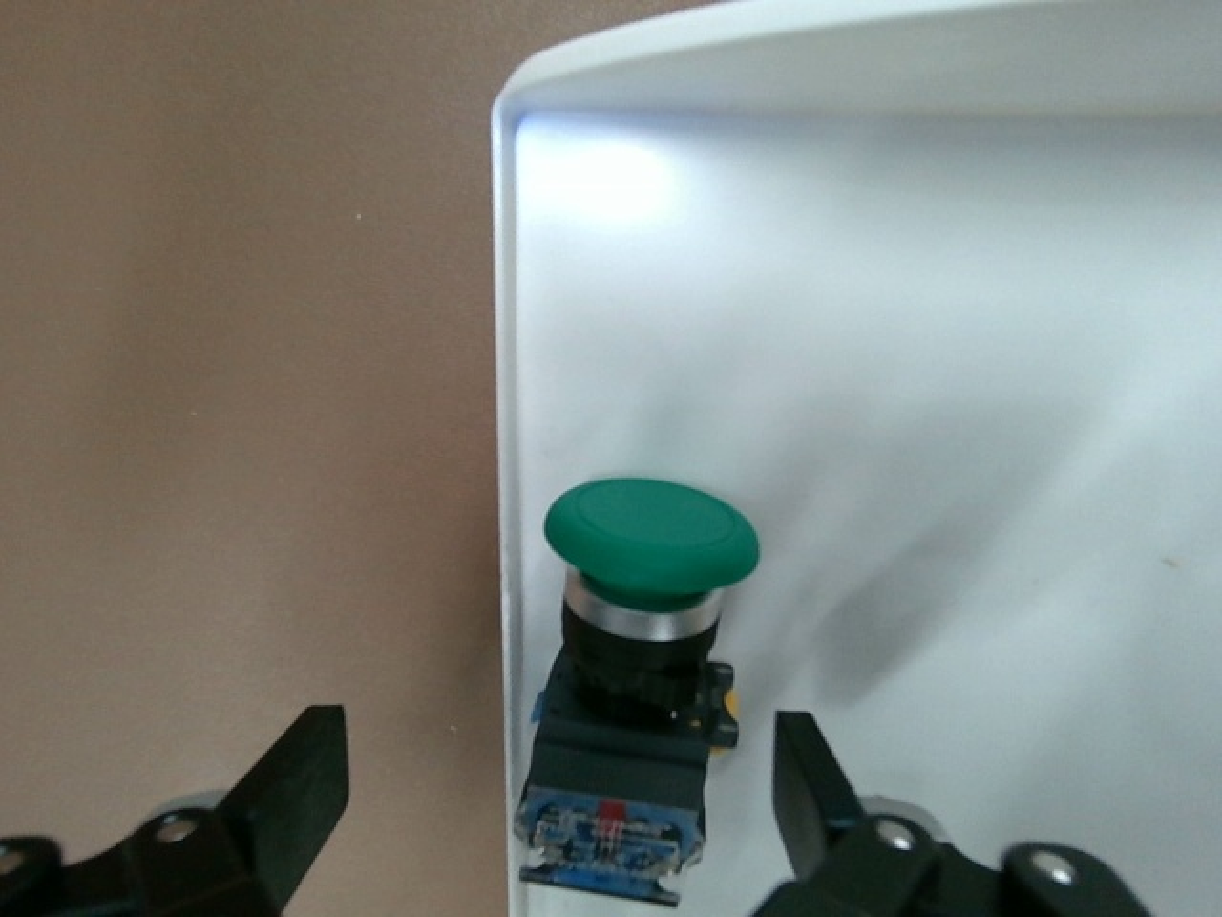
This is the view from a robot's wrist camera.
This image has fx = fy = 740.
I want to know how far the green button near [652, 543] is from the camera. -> Approx. 16.4 cm
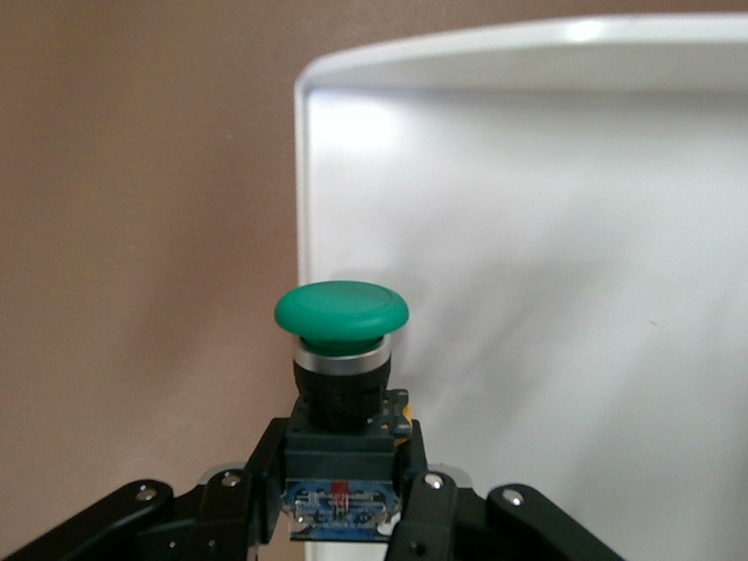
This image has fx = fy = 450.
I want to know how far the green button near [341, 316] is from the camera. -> Approx. 12.4 cm
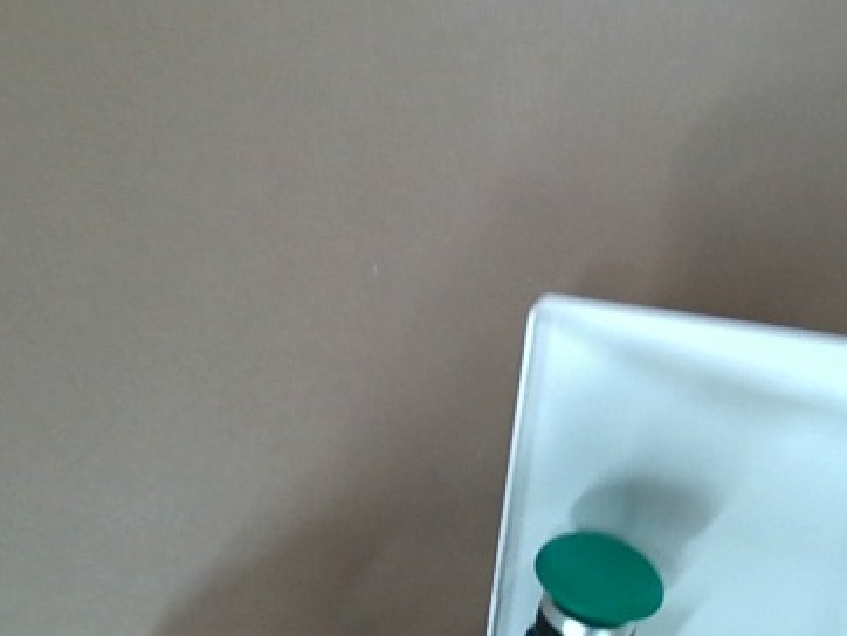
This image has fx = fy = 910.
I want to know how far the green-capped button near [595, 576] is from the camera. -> Approx. 27.2 cm
